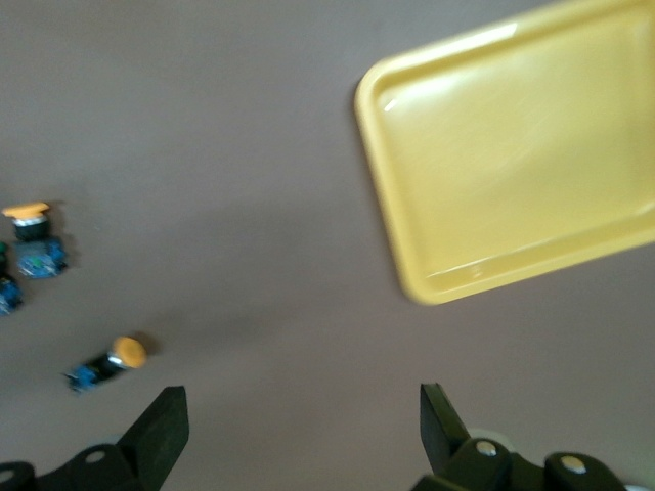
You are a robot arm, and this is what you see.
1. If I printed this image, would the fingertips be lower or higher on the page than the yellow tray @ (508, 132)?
Lower.
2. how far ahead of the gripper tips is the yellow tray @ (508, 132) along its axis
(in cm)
Around 28.6cm.
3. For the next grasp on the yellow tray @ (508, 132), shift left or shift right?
Right.
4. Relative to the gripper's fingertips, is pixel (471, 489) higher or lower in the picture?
Lower.
